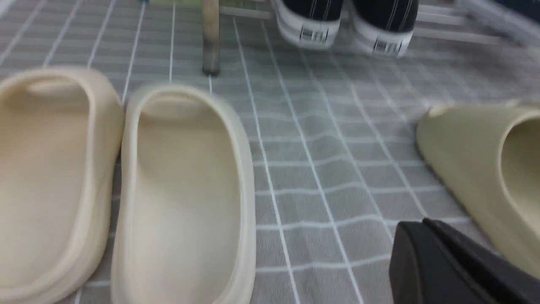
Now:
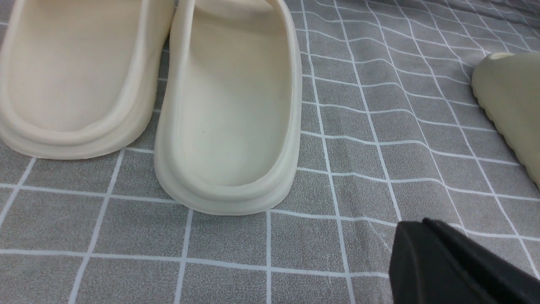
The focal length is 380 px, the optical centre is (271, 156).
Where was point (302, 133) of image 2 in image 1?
[258, 229]
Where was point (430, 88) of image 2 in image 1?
[378, 153]
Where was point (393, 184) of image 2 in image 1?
[352, 267]
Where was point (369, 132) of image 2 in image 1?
[325, 213]
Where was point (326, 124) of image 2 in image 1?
[282, 213]
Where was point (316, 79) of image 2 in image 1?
[269, 166]
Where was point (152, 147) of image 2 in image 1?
[110, 277]
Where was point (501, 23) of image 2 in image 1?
[438, 71]
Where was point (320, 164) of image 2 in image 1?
[279, 260]
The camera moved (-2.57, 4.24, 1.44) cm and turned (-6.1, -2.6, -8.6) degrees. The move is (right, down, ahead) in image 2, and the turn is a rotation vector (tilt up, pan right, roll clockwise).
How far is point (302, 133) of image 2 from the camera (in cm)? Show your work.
Match in image 1: (258, 229)
Lens distortion: small
With the camera's turn undone = (258, 229) rotated by (6.1, 2.6, 8.6) degrees = (268, 186)
Parallax in y = 186 - 133 = 53 px
Pixels from centre = 186 - 156 = 30 px
Depth = (focal length * move down - pixels from centre * move ahead) / parallax = (380 * 4.24 - 30 * 1.44) / 53 = (1611.2 - 43.2) / 53 = 1568 / 53 = 29.6 cm
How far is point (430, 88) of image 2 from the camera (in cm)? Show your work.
Match in image 1: (378, 153)
Lens distortion: small
With the camera's turn undone = (378, 153) rotated by (6.1, 2.6, 8.6) degrees = (400, 130)
Parallax in y = 130 - 88 = 42 px
Pixels from centre = 130 - 156 = -26 px
Depth = (focal length * move down - pixels from centre * move ahead) / parallax = (380 * 4.24 - (-26) * 1.44) / 42 = (1611.2 - (-37.44)) / 42 = 1648.64 / 42 = 39.3 cm
